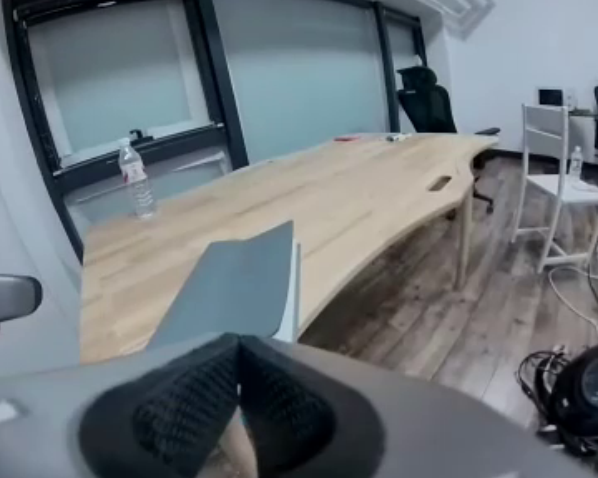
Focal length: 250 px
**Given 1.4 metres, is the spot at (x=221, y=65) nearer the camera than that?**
Yes.

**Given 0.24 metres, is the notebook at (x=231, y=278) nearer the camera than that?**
No.

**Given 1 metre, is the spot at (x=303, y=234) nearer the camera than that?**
Yes.

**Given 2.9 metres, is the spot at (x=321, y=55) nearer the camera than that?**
Yes.

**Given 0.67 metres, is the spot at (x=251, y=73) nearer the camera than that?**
No.

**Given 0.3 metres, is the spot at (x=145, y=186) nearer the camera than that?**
No.

